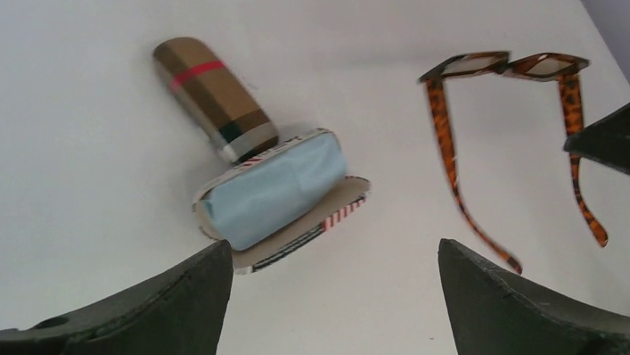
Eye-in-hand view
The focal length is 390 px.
(1) Robot hand: nearer to the plaid case at (216,99) or to the light blue cloth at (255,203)?
Solution: light blue cloth
